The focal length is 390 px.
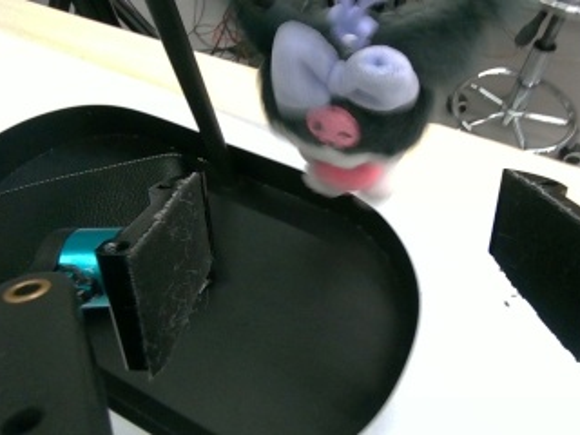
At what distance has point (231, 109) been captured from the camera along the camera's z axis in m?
0.33

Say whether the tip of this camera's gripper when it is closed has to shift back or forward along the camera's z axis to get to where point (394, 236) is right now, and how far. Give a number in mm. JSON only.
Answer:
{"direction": "forward", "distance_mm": 97}

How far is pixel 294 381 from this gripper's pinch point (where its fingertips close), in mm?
117

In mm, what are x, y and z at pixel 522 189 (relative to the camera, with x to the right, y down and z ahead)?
(58, -7, 94)

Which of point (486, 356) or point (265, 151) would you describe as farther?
point (265, 151)

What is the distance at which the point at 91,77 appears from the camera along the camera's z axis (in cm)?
35.5

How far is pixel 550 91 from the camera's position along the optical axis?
106.8cm

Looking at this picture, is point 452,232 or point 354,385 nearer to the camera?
point 354,385

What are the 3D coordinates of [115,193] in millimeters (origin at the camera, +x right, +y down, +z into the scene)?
(-105, -15, 246)

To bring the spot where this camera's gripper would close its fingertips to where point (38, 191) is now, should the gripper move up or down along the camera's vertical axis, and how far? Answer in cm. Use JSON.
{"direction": "up", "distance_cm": 2.4}

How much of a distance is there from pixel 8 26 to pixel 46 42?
6.2cm

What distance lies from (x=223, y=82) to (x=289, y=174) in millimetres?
155

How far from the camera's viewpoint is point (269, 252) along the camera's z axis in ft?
0.80

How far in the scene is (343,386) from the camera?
193 mm

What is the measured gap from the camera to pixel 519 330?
20.6cm

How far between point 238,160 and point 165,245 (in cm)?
18.1

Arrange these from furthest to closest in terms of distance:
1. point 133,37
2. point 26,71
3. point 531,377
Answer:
point 133,37 > point 26,71 > point 531,377

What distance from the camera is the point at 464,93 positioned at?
1.11 metres

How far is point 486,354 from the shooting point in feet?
0.66

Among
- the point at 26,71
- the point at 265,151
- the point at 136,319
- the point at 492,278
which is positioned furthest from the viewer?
the point at 26,71

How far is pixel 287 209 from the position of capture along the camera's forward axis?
25.7 cm

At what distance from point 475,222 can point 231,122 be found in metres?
0.20

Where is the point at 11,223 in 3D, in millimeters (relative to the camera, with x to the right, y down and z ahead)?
(-159, 4, 237)

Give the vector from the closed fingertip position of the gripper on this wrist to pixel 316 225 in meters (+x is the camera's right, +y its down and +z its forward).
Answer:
(-0.001, -0.003, 0.137)

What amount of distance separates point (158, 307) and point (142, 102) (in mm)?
288

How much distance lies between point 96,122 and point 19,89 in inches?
4.74

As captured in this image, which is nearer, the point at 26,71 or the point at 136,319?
the point at 136,319
